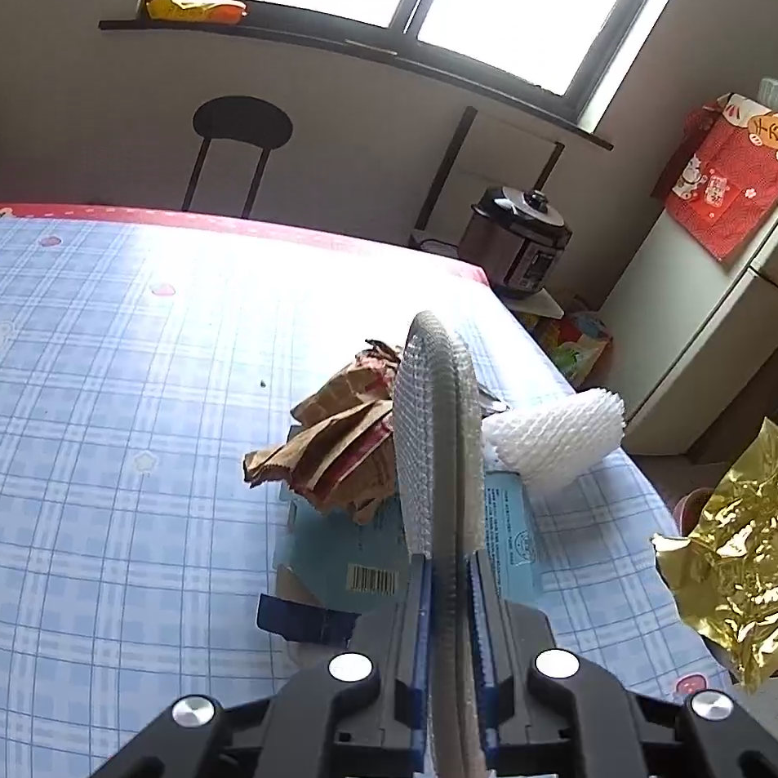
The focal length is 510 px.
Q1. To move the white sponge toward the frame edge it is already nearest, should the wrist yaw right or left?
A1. Left

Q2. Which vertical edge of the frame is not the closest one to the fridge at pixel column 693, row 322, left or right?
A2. Left

